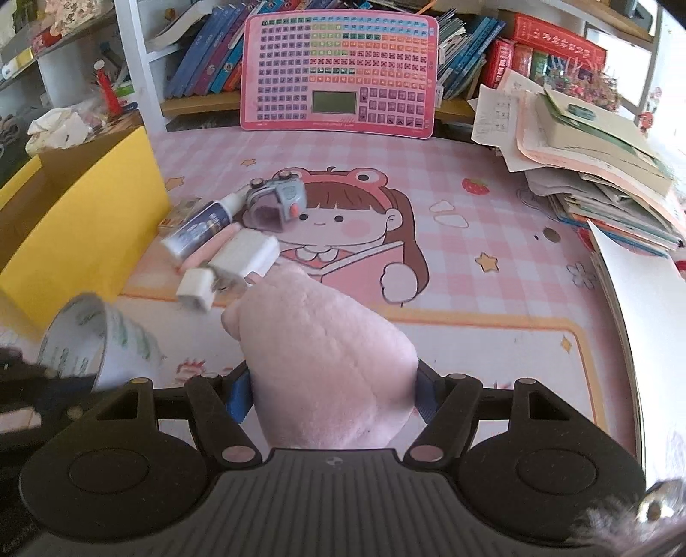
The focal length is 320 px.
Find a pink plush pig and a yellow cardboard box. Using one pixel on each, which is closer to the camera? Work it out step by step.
Pink plush pig: pixel (332, 370), depth ≈ 10.3 cm
Yellow cardboard box: pixel (82, 211), depth ≈ 20.4 cm
Compare the depths: 10.3 < 20.4
Closer to the camera: pink plush pig
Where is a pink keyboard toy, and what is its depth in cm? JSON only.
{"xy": [344, 70], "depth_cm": 41.4}
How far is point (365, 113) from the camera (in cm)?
44.2
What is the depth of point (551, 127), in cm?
28.3
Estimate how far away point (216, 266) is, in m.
0.253
